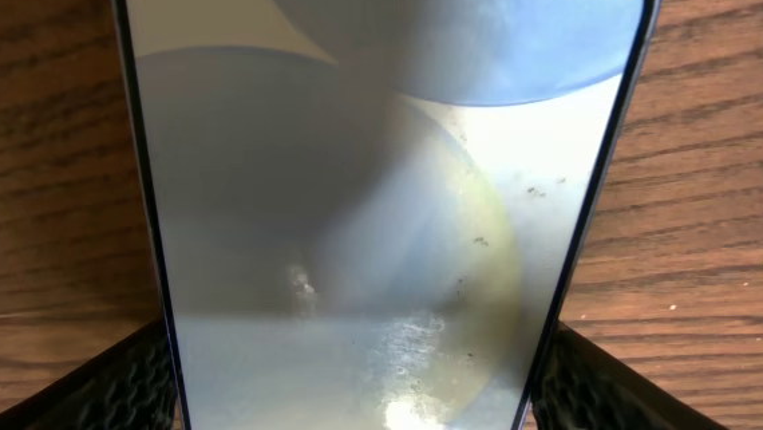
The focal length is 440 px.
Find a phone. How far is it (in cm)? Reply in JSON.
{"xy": [379, 89], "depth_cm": 6.2}
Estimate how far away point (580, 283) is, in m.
0.09
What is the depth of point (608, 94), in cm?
6.3
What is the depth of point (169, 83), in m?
0.06
